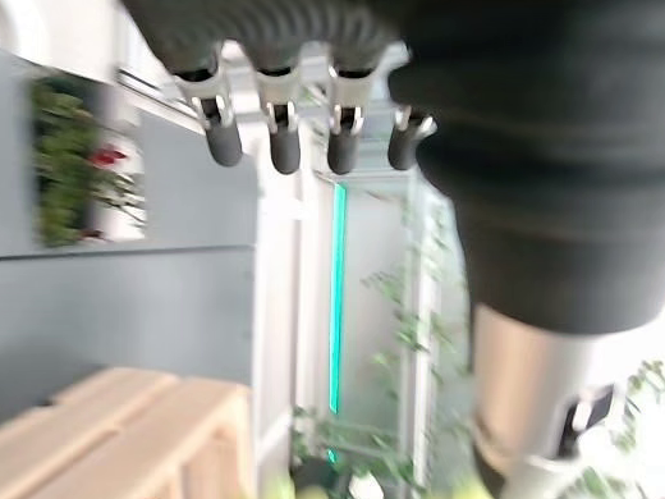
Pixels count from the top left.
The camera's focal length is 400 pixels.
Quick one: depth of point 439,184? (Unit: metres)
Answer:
0.075 metres, roughly.
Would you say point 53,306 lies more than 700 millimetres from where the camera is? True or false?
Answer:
False
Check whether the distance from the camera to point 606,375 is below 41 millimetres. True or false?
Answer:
False
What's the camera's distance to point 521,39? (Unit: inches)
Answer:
Point 521,39 sits about 2.1 inches away.
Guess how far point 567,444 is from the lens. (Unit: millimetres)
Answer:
That's 80 millimetres.
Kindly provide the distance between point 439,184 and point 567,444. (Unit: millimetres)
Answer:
Best guess: 60 millimetres.
